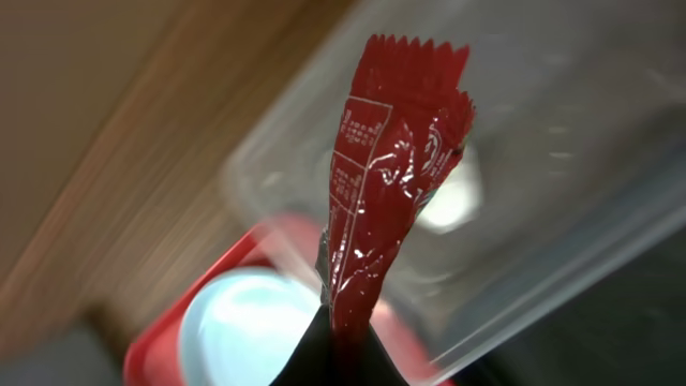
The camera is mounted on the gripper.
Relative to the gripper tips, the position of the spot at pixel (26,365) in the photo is lower.
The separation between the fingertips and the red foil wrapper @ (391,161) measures 0.05 m.
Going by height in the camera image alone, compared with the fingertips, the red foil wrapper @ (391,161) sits higher.
